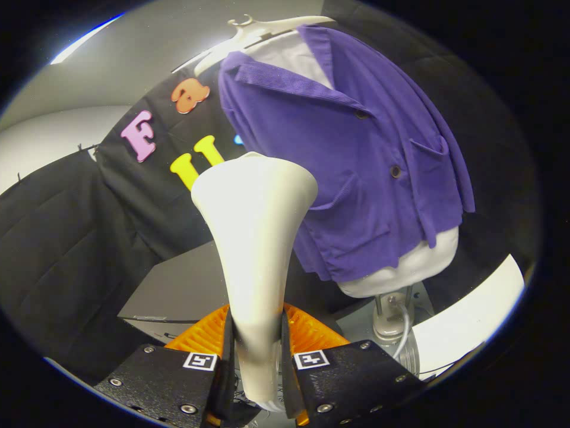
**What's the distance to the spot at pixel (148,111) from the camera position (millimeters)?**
Depth: 544 millimeters.

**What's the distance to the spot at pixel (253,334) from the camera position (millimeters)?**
Depth: 90 millimeters.

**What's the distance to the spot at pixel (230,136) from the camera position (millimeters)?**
Depth: 604 millimeters.

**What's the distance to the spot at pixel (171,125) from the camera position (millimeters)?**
Depth: 587 millimeters.

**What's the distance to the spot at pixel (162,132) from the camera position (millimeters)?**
Depth: 597 millimeters.

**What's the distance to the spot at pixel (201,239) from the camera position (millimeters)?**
Depth: 770 millimeters.

